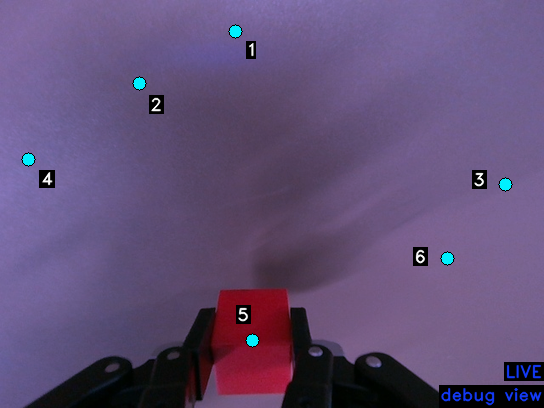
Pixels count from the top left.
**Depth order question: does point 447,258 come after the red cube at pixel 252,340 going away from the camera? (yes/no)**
Yes.

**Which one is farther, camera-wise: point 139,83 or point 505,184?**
Point 505,184.

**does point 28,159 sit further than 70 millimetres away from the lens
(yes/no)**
Yes.

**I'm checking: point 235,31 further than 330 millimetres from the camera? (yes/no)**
No.

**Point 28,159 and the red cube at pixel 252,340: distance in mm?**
133 millimetres.

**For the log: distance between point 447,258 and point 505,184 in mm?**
53 millimetres.

